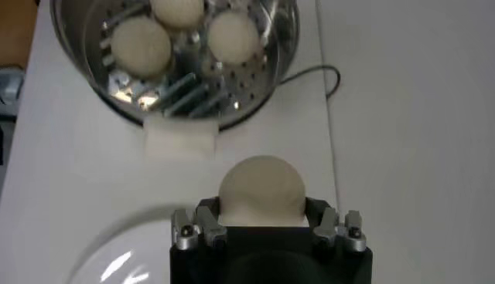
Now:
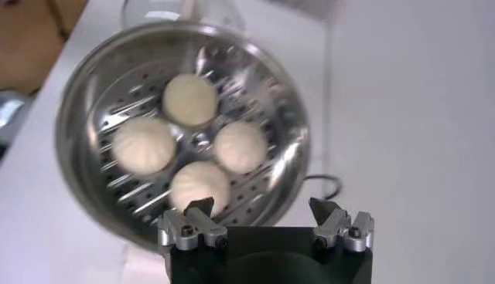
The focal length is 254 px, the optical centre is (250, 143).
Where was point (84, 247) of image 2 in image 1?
[113, 164]
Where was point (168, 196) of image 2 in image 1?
[174, 91]
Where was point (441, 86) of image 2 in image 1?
out of view
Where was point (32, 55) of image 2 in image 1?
[17, 32]
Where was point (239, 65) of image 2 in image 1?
out of view
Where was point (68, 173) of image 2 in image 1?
[76, 63]
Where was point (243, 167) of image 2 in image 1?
[238, 52]
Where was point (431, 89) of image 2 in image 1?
out of view
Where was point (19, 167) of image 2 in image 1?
[37, 105]
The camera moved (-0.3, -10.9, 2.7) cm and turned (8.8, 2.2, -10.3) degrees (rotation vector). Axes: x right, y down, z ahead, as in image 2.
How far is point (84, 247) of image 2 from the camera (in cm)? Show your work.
In image 1: (113, 164)
Lens distortion: small
With the camera's turn undone = (113, 164) rotated by (-8.8, -2.2, 10.3) degrees = (92, 178)
Disparity in y = 178 − 247 = -69 px
Pixels from centre = 178 − 143 = 35 px
Depth = (focal length × move down − pixels from centre × move ahead) ÷ disparity = (254 × (-10.9) − 35 × 2.7) ÷ (-69) = (-2768.6 − 94.5) ÷ (-69) = -2863.1 ÷ (-69) = 41.5 cm
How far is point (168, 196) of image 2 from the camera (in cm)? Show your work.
In image 1: (174, 91)
Lens distortion: small
With the camera's turn undone = (174, 91) rotated by (-8.8, -2.2, 10.3) degrees = (172, 117)
Disparity in y = 117 − 196 = -79 px
Pixels from centre = 117 − 143 = -26 px
Depth = (focal length × move down − pixels from centre × move ahead) ÷ disparity = (254 × (-10.9) − (-26) × 2.7) ÷ (-79) = (-2768.6 − (-70.2)) ÷ (-79) = -2698.4 ÷ (-79) = 34.2 cm
